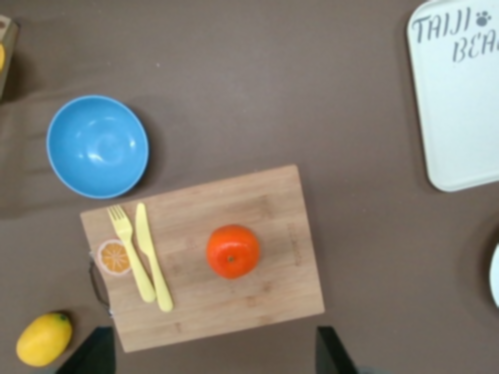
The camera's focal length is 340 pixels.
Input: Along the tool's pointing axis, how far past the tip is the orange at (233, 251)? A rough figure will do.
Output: 29 cm
